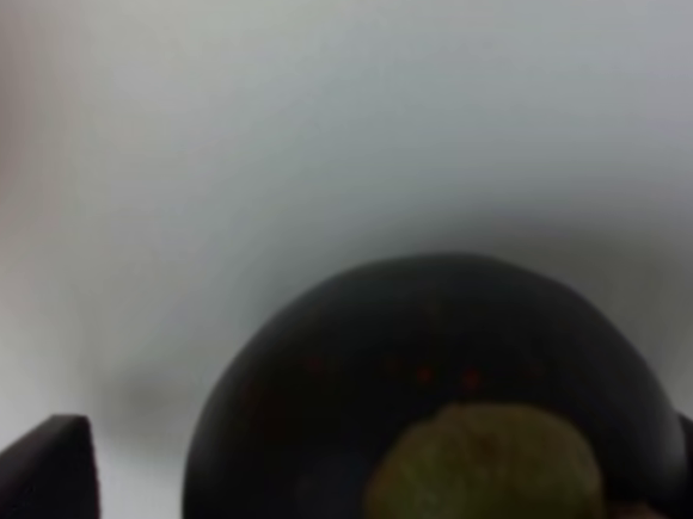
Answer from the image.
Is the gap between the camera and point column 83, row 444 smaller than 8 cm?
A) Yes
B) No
B)

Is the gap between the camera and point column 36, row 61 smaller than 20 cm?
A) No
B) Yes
B)

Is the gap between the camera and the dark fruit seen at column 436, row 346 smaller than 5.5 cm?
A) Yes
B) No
B)

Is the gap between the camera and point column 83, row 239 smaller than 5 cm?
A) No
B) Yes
A)

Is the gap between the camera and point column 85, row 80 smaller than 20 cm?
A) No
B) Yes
B)

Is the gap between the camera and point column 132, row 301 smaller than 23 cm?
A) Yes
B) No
A)

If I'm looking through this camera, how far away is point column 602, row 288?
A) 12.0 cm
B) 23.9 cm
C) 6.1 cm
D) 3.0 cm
A)

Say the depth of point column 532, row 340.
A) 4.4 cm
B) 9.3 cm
B)

